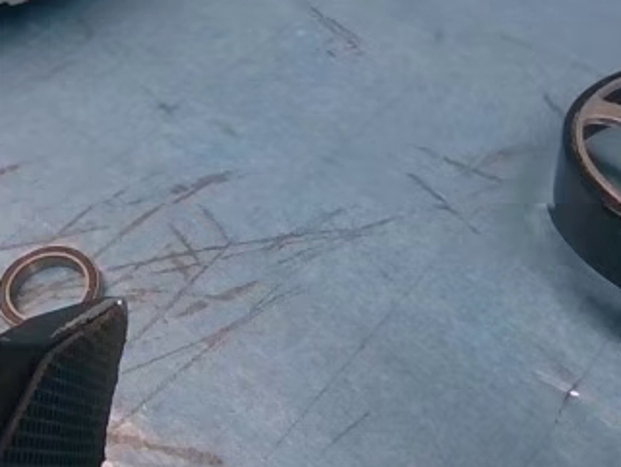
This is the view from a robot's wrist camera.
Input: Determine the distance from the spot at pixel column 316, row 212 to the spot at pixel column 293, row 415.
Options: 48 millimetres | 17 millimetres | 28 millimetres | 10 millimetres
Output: 48 millimetres
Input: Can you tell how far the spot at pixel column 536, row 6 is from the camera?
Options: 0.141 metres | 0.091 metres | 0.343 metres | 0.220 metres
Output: 0.220 metres
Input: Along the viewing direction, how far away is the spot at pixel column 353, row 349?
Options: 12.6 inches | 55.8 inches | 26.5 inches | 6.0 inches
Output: 6.0 inches
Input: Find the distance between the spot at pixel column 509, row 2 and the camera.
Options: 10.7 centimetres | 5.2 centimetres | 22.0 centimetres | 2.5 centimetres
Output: 22.0 centimetres
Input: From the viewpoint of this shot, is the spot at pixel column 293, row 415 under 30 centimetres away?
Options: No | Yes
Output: Yes
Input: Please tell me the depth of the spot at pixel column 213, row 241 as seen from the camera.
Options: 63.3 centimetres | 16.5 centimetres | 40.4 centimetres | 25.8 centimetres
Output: 16.5 centimetres
